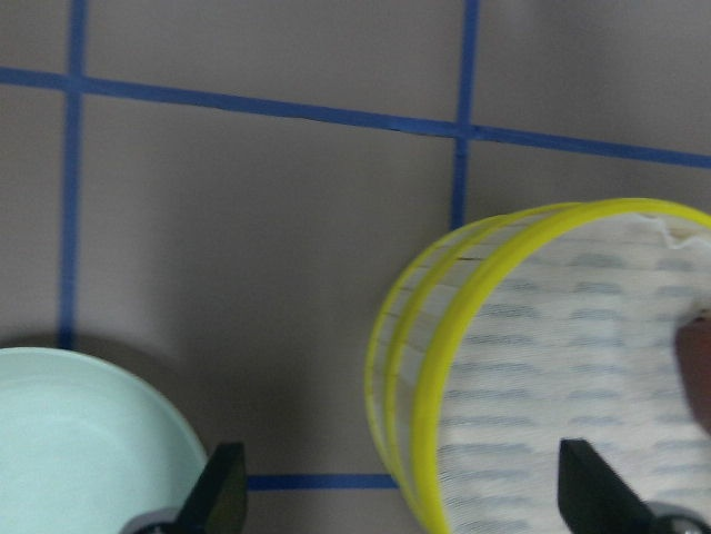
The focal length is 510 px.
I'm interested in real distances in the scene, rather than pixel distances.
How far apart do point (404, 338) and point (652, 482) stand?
163 millimetres

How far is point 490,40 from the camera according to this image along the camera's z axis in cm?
35.5

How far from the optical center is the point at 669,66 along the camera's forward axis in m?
0.390

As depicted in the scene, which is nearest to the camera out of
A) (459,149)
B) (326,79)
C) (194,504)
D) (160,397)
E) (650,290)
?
(194,504)

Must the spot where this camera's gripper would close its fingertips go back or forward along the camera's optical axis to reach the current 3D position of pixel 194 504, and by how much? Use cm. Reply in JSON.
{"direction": "back", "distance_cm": 4.5}

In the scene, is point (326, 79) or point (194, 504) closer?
point (194, 504)

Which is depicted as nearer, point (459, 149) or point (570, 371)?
point (570, 371)

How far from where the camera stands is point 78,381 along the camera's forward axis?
0.944ft

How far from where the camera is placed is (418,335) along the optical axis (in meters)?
0.252

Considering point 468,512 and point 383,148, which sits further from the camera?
point 383,148

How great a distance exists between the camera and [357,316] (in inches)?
13.15

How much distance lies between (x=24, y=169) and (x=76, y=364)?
114 mm

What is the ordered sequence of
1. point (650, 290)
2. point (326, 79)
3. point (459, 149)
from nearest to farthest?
point (650, 290)
point (326, 79)
point (459, 149)

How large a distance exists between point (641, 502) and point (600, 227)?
171mm

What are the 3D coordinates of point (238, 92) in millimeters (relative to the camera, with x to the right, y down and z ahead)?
(-75, -107, 316)

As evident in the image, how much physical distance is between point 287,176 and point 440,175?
103 millimetres

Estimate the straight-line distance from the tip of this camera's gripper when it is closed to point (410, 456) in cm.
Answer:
8.2

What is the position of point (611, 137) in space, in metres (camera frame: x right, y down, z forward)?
(0.185, -0.095, 0.379)

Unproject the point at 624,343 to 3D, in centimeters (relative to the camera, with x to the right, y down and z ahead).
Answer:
(14.3, 4.2, 27.8)

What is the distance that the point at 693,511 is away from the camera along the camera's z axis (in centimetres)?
27.3

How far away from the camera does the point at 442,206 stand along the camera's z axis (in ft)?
1.143

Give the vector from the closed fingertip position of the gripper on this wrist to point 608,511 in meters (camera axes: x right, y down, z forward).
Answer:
(0.045, -0.002, -0.043)

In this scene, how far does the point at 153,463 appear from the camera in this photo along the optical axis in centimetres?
30.2

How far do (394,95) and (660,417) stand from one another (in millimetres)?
250

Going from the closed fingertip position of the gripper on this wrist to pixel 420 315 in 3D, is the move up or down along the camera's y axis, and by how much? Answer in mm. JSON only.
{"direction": "up", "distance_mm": 34}

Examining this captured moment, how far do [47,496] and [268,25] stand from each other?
1.014ft

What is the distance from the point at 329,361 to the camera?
1.082 feet
